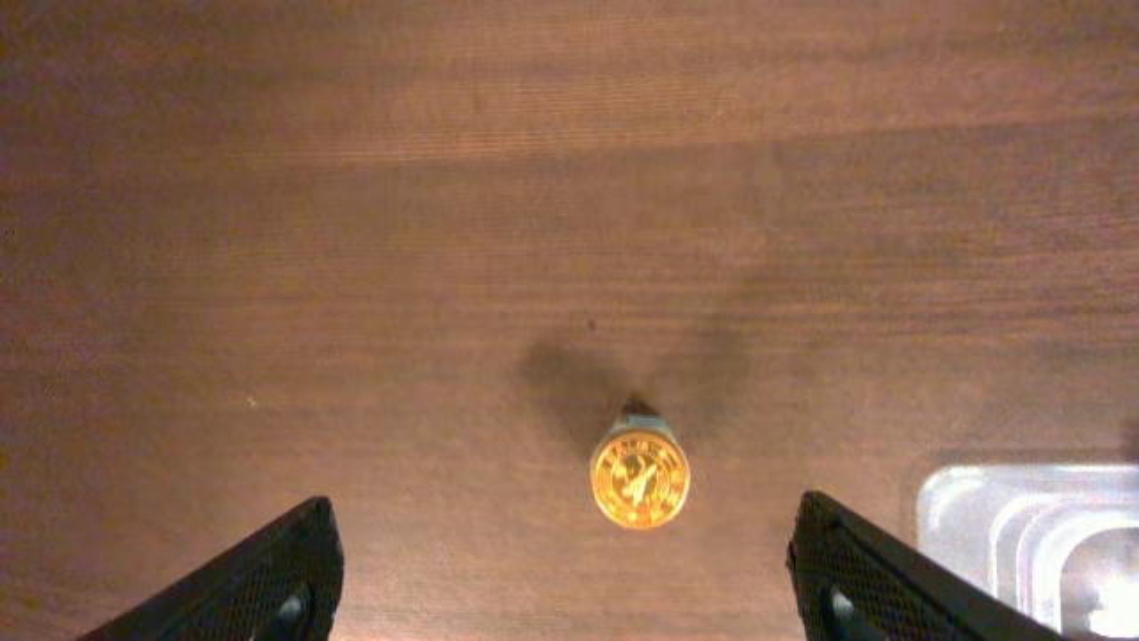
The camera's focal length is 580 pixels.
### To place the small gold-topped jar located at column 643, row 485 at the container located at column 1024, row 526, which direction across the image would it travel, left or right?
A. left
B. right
B.

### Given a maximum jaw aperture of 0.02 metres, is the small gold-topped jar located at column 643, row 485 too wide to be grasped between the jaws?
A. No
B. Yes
B.

